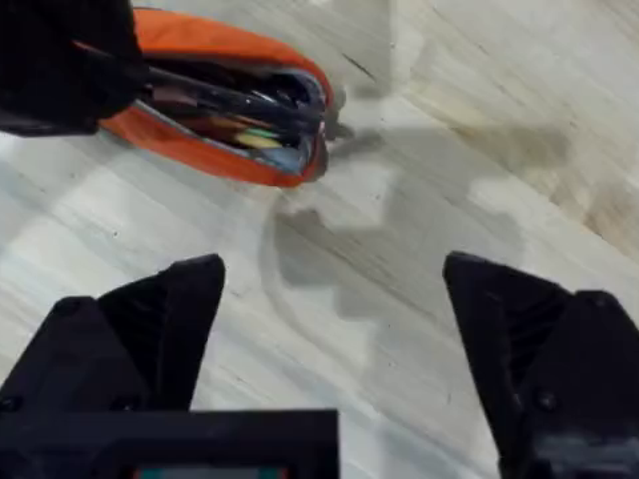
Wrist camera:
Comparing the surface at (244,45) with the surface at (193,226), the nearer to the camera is the surface at (244,45).
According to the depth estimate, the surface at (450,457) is 43 cm from the camera.
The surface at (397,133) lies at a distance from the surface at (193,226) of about 18 cm.
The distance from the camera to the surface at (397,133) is 38 cm.
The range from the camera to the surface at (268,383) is 43 cm.
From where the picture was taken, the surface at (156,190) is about 40 cm away.
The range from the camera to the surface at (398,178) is 39 cm.
